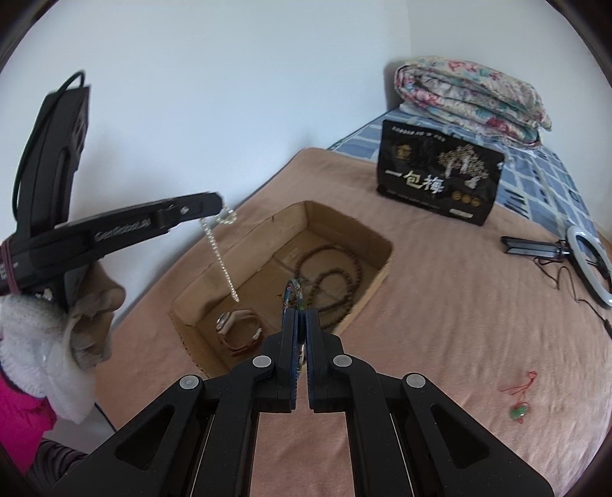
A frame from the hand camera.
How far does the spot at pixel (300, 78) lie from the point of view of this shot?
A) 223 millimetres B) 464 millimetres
B
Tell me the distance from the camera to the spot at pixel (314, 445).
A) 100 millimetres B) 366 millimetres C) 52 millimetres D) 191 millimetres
D
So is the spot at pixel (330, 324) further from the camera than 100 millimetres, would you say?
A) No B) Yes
B
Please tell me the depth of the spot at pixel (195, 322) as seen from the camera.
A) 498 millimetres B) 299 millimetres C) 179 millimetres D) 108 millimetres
B
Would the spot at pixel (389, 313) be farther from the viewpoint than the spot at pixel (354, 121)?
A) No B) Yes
A
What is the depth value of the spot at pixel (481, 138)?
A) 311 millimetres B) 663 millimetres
B
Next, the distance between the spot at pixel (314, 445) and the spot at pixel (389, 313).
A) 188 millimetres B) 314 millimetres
A
